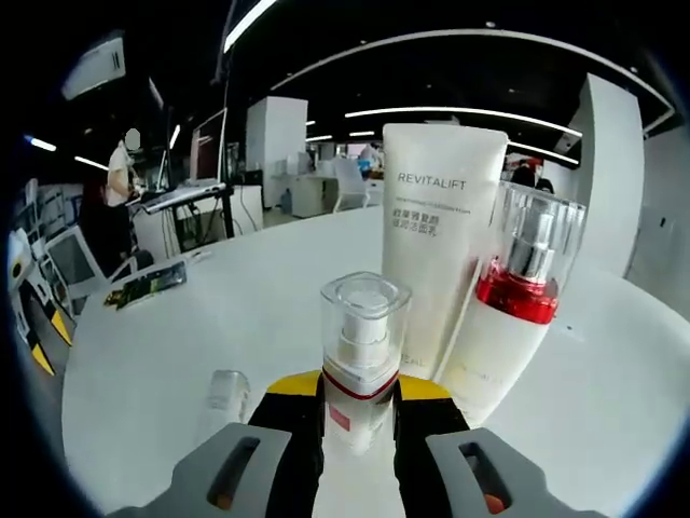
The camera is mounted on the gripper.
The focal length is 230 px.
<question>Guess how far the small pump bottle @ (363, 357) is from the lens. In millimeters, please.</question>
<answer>I'd say 80 mm.</answer>
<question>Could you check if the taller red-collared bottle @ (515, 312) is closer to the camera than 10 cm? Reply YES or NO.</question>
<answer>YES</answer>
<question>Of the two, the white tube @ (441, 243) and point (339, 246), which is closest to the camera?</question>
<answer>The white tube @ (441, 243), by the look of it.</answer>
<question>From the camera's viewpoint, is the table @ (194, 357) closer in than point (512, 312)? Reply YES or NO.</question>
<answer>NO</answer>
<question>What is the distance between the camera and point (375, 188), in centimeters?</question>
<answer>It's about 241.4 cm away.</answer>
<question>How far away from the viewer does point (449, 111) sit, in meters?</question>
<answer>I'd say 3.739 m.</answer>
